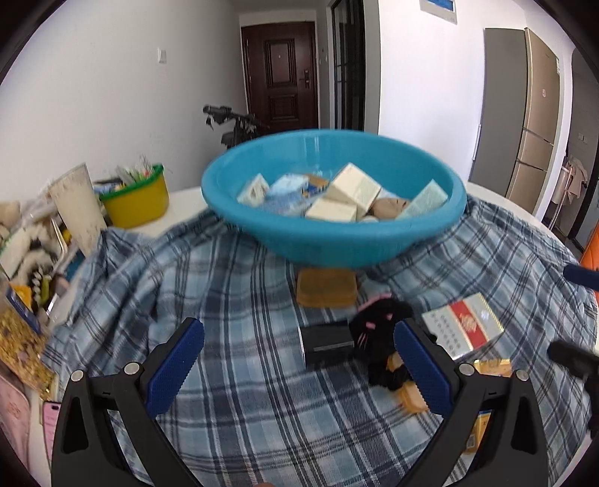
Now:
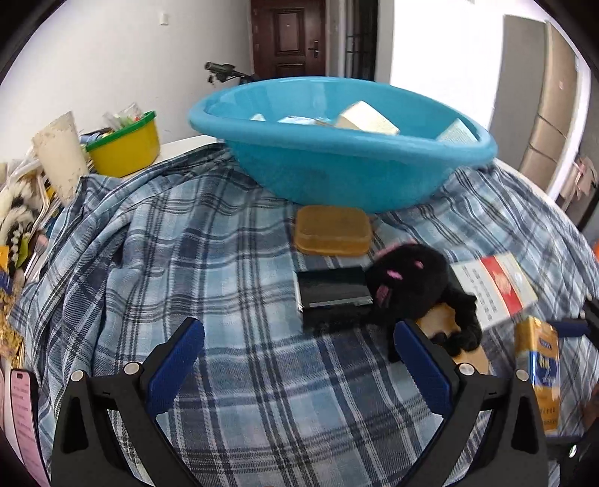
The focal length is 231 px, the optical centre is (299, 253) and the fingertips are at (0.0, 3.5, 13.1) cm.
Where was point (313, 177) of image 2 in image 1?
[308, 247]
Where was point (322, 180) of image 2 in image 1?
[316, 249]
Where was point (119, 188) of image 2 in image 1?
[146, 252]
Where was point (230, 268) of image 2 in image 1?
[248, 320]
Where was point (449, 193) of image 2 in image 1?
[427, 240]
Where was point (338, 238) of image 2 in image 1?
[331, 295]
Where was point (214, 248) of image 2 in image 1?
[233, 304]
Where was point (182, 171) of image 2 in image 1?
[196, 232]
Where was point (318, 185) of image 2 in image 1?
[313, 252]
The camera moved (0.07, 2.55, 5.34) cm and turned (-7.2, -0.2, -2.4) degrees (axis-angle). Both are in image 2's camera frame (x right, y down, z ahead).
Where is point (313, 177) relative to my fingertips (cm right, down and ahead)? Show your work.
Same point in image 1: (308, 247)
Lens distortion: too large to triangulate
Estimated depth: about 16.5 cm
Right of the camera: about 1.0 cm
Down from the camera: about -5.7 cm
Offset = (right, down, depth) - fingertips = (1.0, -5.7, 16.5) - (0.0, 3.5, 13.1) = (1.0, -9.2, 3.4) cm
Between the fingers? no
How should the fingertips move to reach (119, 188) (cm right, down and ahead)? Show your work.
Same point in image 1: (146, 252)
Lens distortion: too large to triangulate
Estimated depth: about 17.1 cm
Right of the camera: about -18.0 cm
Down from the camera: about -6.4 cm
Offset = (right, down, depth) - fingertips = (-18.0, -6.4, 17.1) - (0.0, 3.5, 13.1) = (-18.0, -9.9, 4.0) cm
Between the fingers? no
